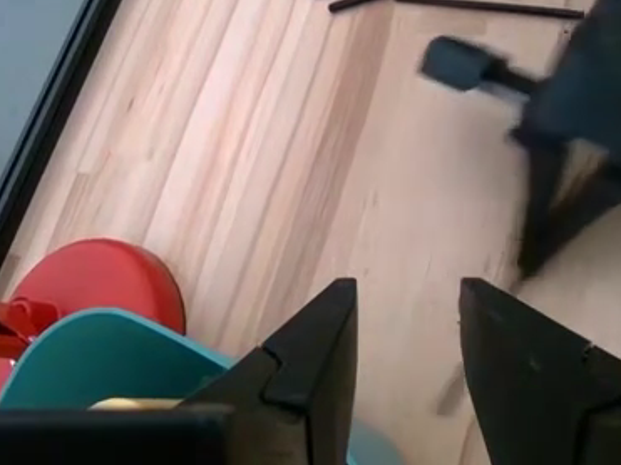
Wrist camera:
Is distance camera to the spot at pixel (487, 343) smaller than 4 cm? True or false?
False.
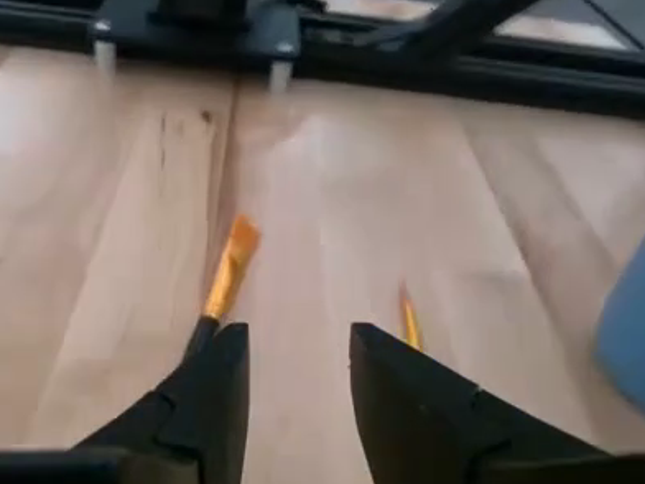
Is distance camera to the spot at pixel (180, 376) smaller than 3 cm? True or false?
False.
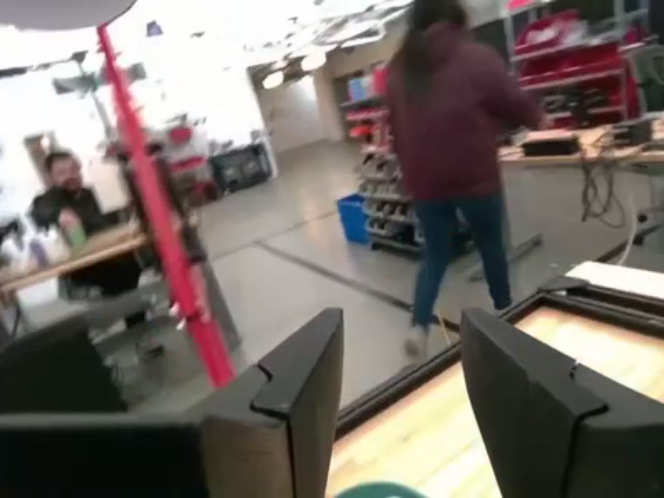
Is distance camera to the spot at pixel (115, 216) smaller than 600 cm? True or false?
True.
